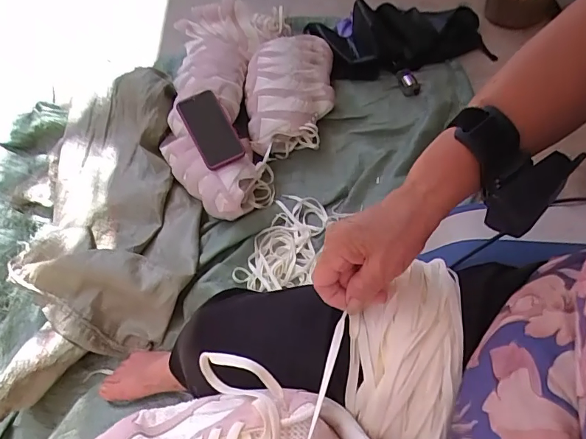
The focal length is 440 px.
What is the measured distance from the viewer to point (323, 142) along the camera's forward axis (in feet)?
3.281

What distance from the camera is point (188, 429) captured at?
0.343 m

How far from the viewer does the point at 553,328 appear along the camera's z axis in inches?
11.39

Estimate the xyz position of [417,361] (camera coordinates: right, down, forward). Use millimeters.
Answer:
(97, 110, 343)

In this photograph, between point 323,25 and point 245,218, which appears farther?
point 323,25

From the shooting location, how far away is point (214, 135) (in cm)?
95.1

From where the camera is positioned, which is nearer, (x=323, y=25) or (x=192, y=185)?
(x=192, y=185)

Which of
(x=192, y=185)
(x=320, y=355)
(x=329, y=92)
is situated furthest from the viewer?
(x=329, y=92)

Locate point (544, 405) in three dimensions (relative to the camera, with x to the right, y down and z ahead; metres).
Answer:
(0.150, 0.111, 0.262)

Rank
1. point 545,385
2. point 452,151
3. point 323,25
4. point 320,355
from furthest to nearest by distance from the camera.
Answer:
point 323,25, point 320,355, point 452,151, point 545,385

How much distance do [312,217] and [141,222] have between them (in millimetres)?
348

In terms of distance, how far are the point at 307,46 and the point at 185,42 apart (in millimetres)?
299

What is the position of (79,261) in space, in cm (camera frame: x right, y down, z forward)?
(-36.0, 7.0, 74.8)

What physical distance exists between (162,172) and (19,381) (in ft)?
1.486

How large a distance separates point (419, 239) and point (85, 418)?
678 mm

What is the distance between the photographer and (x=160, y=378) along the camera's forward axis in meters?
0.707

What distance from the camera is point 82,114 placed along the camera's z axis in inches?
39.97

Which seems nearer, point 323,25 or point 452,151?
point 452,151

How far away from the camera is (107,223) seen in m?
0.912

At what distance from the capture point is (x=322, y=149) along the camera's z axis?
1.003m

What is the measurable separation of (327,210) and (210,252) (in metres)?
0.256

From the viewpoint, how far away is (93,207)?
917 mm

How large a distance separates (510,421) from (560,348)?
56mm
